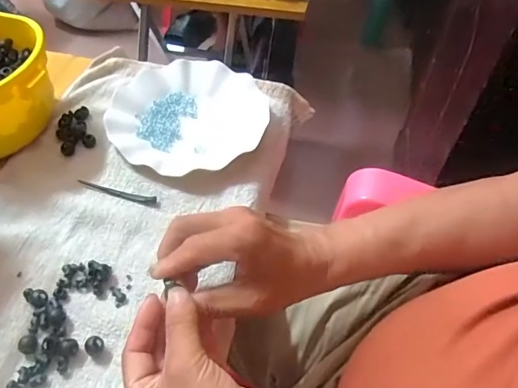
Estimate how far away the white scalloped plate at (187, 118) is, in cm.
54.2
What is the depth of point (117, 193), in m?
0.48
